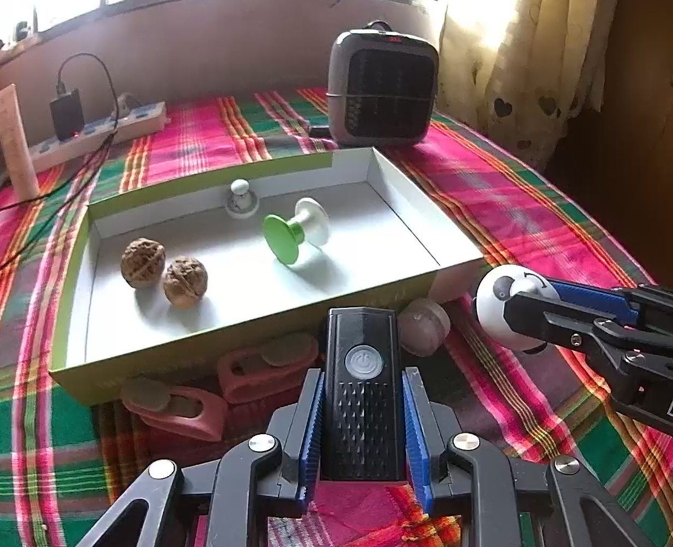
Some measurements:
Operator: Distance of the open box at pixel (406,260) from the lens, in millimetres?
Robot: around 225mm
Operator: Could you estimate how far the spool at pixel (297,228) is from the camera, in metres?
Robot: around 0.203m
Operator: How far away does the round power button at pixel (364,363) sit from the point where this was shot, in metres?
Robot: around 0.111m
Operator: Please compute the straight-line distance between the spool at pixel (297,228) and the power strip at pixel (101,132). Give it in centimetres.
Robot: around 36.8cm
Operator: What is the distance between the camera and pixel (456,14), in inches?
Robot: around 21.1in
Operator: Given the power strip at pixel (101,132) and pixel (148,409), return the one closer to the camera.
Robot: pixel (148,409)
